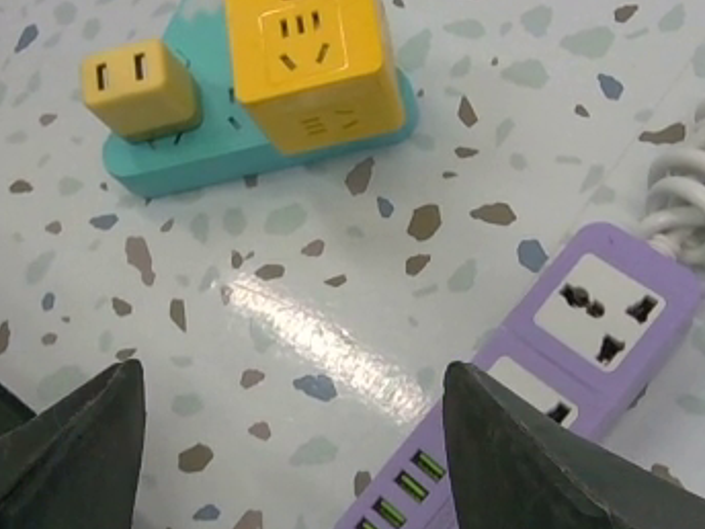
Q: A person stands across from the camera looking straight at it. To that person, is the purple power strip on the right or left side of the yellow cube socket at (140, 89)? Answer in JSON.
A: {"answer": "left"}
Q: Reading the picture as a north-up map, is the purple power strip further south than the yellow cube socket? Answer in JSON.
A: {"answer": "yes"}
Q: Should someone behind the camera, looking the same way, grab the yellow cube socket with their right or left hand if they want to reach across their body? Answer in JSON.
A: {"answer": "right"}
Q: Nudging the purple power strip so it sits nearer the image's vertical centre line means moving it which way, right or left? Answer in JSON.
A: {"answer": "left"}
